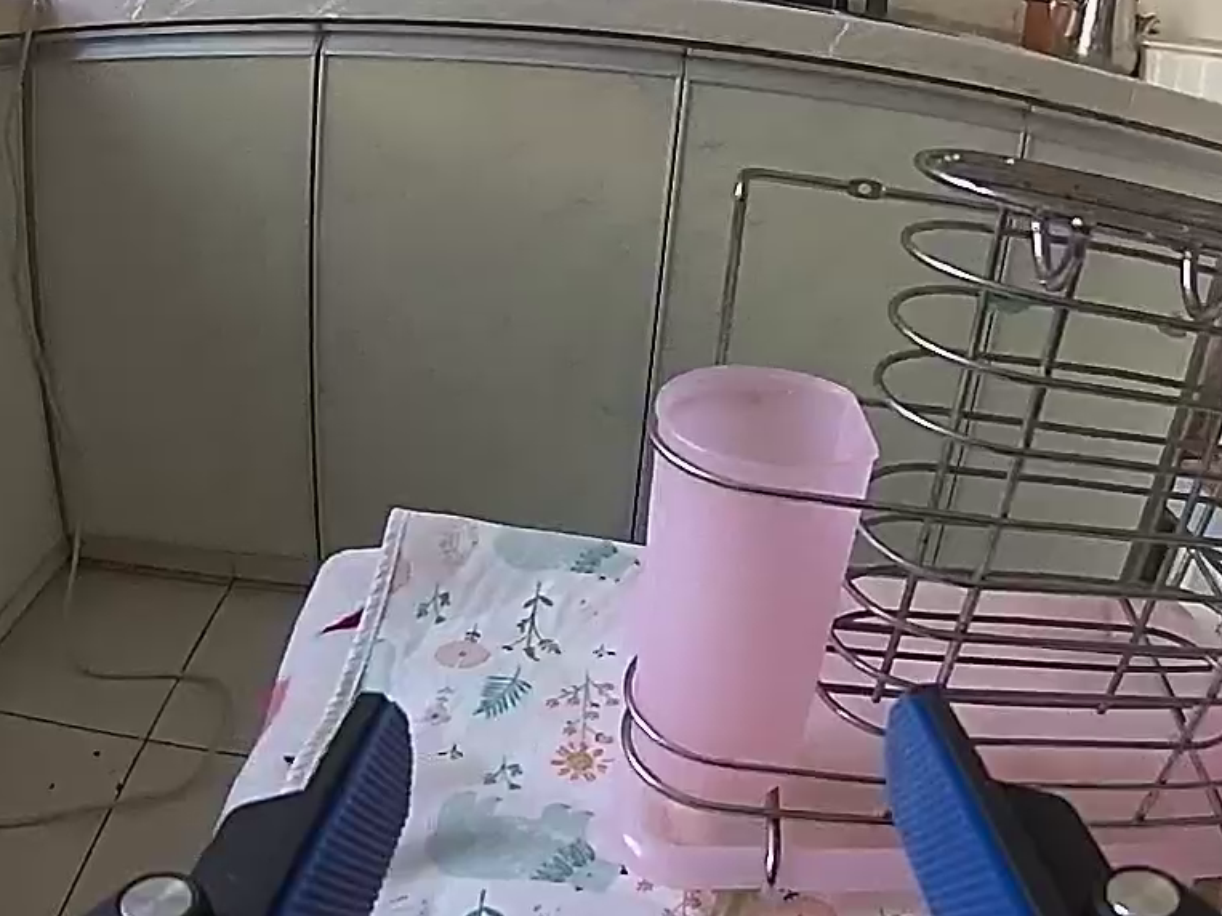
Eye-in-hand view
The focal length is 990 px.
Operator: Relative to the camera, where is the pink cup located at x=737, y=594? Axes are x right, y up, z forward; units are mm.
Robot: (23, -37, 267)
